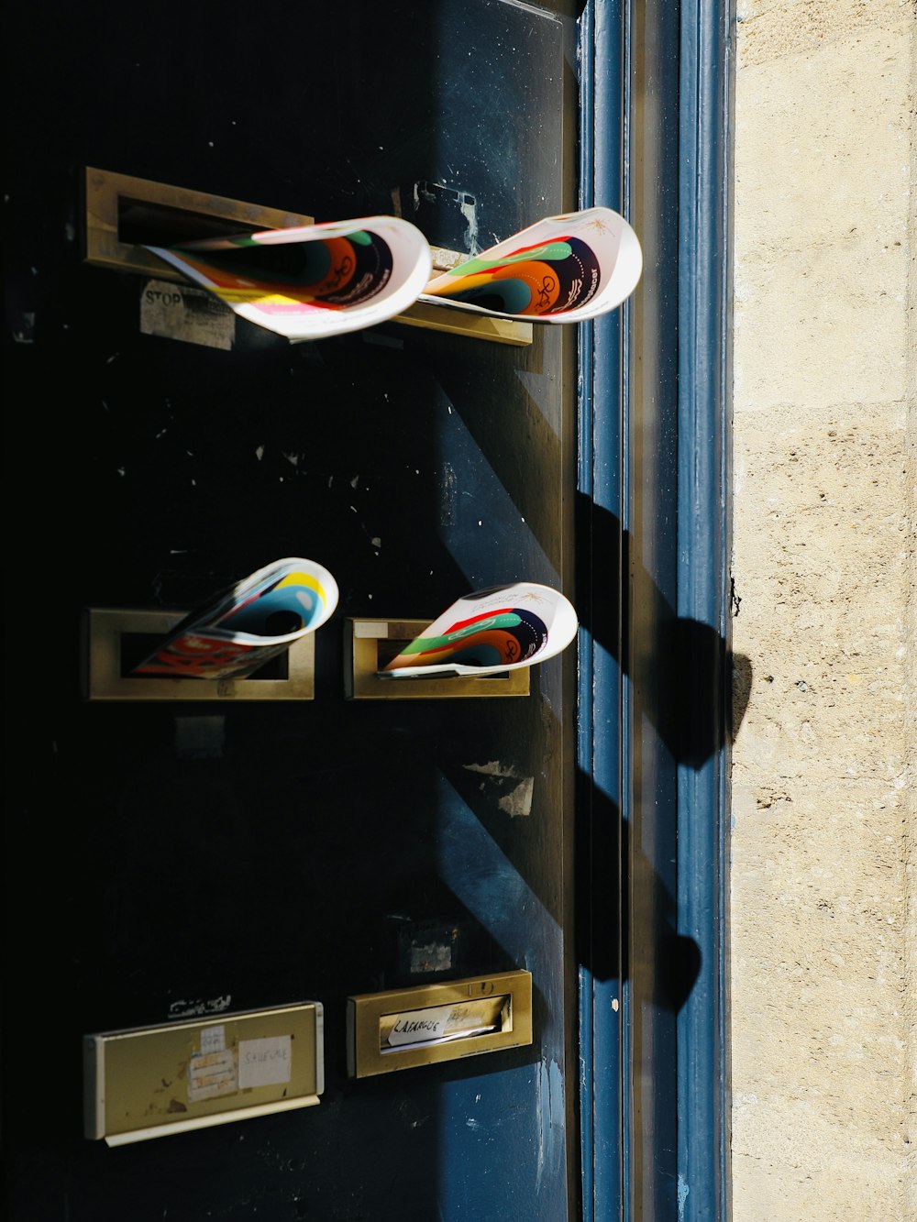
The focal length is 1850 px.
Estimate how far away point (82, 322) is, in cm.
180.8
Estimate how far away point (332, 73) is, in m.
1.970
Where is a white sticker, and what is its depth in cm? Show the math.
Location: (186, 314)
Opposite edges: (141, 298), (235, 333)
Apparent size = √((235 − 141)² + (333 − 298)²) = 100 px
Physical size ≈ 10.1 cm
Depth = focal length × physical size / apparent size = 1850 × 10.1 / 100 = 186.8 cm
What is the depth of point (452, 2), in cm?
207.2
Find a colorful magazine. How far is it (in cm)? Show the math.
Location: (311, 272)
Opposite edges: (147, 248), (428, 272)
Apparent size = √((428 − 147)² + (272 − 248)²) = 282 px
Physical size ≈ 26.9 cm
Depth = focal length × physical size / apparent size = 1850 × 26.9 / 282 = 176.5 cm
